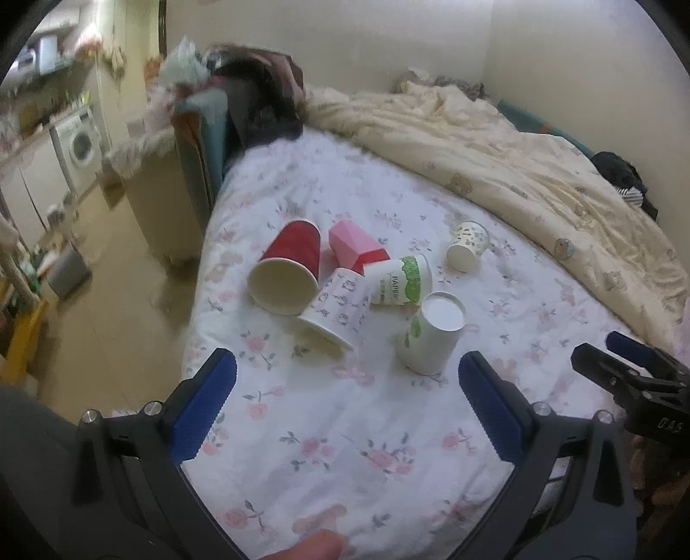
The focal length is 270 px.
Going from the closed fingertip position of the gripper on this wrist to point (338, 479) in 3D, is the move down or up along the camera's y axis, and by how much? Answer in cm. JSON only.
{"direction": "down", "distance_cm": 15.7}

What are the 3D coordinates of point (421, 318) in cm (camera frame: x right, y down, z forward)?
(7.6, 4.2, 26.2)

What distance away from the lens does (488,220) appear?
1.706 ft

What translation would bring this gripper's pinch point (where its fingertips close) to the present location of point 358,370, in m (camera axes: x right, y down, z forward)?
(0.013, 0.072, 0.160)

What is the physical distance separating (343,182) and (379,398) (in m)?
0.470

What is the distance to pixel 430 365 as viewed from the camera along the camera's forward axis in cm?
28.4

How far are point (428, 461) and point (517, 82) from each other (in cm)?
191.5

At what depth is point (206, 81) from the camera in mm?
758

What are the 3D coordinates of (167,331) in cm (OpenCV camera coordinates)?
(-66.5, 20.3, 80.9)

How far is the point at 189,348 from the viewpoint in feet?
0.899

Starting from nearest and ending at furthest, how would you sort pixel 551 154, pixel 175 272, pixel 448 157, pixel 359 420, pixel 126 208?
pixel 359 420 → pixel 448 157 → pixel 551 154 → pixel 175 272 → pixel 126 208

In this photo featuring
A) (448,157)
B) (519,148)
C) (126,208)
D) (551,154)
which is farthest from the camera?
(126,208)

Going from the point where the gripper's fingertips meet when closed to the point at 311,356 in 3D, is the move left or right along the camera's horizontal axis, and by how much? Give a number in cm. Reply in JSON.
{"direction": "left", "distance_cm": 4.0}

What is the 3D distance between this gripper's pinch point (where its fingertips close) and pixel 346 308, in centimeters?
13.8

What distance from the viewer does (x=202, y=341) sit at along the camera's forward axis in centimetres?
27.1

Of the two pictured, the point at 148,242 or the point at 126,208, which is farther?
the point at 126,208

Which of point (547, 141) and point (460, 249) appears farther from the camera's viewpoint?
point (547, 141)

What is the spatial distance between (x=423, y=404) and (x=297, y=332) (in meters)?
0.171

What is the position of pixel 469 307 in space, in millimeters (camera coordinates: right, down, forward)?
(185, 46, 369)

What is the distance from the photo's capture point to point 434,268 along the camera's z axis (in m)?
0.421

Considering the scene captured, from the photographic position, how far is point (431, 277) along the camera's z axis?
0.317m

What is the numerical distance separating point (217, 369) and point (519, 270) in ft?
1.672

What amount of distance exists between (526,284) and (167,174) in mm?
926

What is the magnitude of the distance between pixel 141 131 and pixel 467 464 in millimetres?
1072

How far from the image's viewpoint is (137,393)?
0.638 metres

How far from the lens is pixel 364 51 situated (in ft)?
3.821

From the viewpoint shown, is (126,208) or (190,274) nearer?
(190,274)
